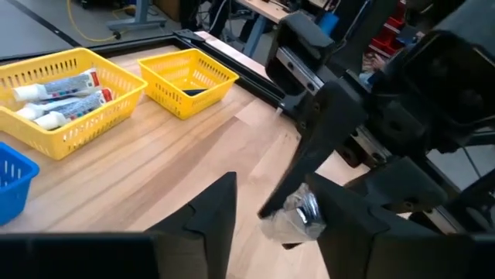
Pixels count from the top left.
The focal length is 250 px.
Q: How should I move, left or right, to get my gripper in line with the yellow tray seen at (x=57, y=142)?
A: Left, as far as I can tell.
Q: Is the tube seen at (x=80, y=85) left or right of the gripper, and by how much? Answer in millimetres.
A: Maybe 241 millimetres left.
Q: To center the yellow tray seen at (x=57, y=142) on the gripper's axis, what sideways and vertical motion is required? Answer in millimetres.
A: Move 207 millimetres left and 32 millimetres down.
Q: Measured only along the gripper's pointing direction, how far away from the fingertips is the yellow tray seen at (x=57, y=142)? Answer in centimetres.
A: Roughly 14.0 centimetres.
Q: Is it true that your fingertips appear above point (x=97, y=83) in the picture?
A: No.
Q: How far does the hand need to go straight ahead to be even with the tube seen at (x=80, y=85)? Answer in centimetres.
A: 24.5 centimetres from the fingertips.
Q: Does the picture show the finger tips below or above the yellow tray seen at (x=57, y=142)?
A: The finger tips appear below the yellow tray seen at (x=57, y=142) in the picture.
